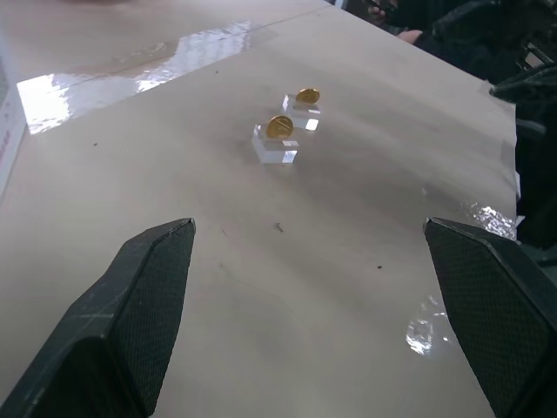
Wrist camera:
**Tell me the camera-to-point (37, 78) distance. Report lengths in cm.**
26.3 centimetres from the camera.

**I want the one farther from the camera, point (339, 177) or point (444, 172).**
The farther one is point (444, 172).

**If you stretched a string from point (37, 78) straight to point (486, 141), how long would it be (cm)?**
roughly 47.3 centimetres

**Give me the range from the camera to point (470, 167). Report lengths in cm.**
Depth: 36.2 centimetres.

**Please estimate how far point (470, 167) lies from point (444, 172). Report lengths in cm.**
Around 4.8 centimetres, point to point.

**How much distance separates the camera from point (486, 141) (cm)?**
42.4 centimetres or so.

